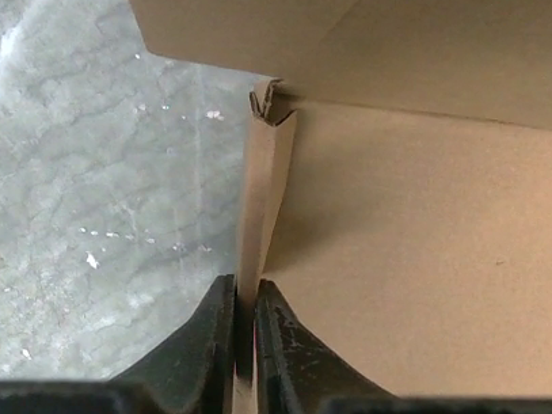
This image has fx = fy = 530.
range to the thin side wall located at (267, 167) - 0.129 m
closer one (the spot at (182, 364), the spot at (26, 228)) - the spot at (182, 364)
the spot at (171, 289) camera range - 0.163 m
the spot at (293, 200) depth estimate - 0.153 m
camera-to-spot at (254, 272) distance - 0.135 m
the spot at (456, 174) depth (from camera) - 0.154 m
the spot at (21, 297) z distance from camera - 0.153 m
